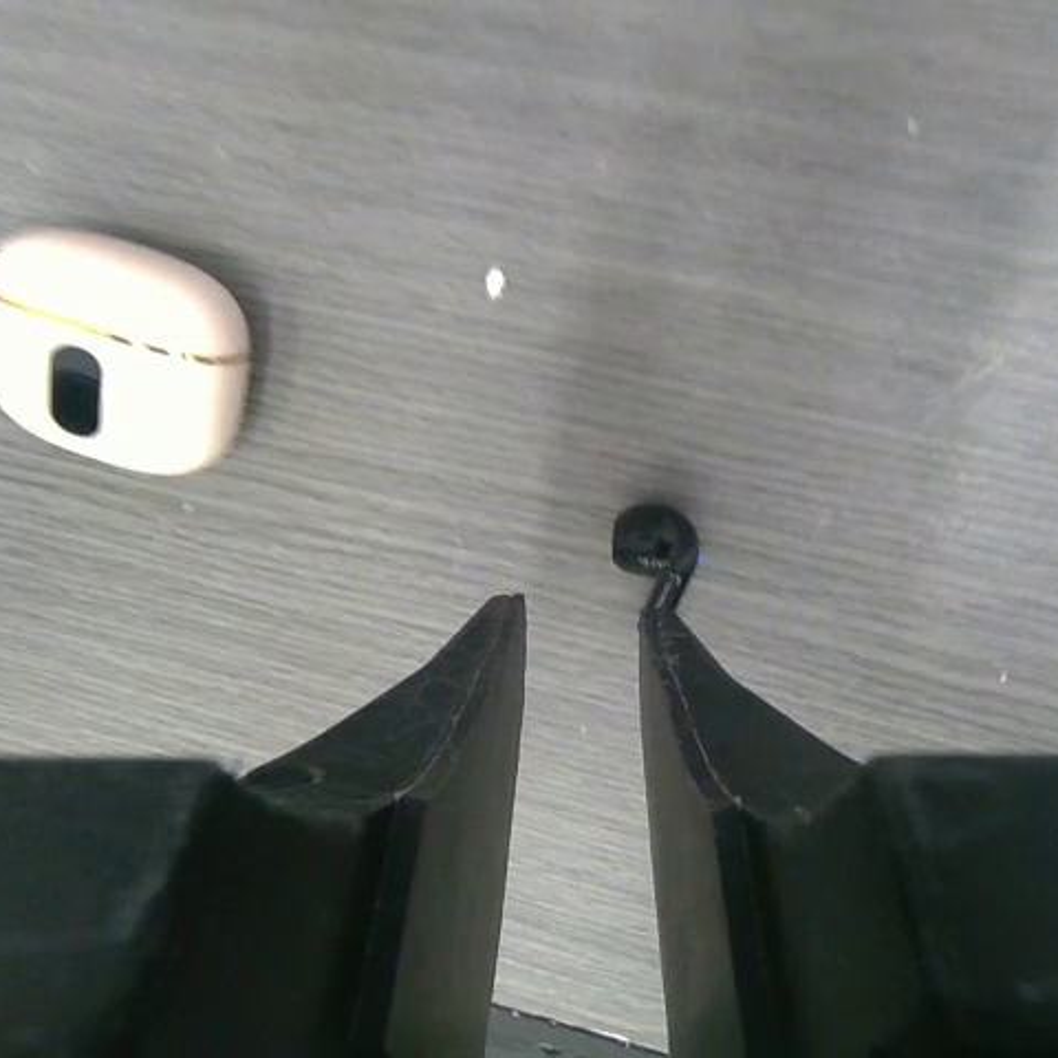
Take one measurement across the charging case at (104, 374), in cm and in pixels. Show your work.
Real size: about 4.3 cm
Opposite edges: (81, 454), (141, 246)
Size in the image = sqrt((141 - 81)^2 + (454 - 246)^2) = 216 px
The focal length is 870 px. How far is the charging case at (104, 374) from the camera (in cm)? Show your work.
Depth = focal length * real size / size in the image = 870 * 4.3 / 216 = 17.3 cm
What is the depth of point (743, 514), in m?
0.18
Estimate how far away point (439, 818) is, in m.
0.07
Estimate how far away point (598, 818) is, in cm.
21.1
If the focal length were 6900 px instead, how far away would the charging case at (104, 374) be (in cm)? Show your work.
Depth = focal length * real size / size in the image = 6900 * 4.3 / 216 = 137.4 cm
